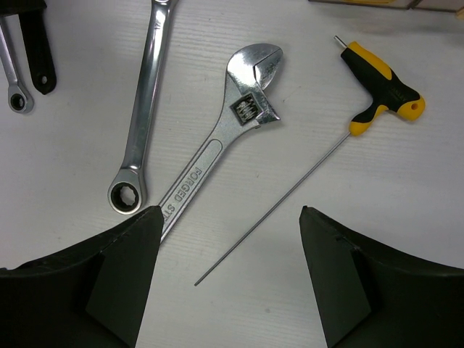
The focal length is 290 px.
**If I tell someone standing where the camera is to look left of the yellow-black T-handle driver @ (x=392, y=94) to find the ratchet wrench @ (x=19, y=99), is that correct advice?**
yes

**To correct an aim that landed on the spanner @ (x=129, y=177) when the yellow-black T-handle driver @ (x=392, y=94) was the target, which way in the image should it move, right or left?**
right

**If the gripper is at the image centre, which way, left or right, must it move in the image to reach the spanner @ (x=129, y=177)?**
left

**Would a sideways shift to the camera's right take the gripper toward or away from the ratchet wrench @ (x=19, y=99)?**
away from

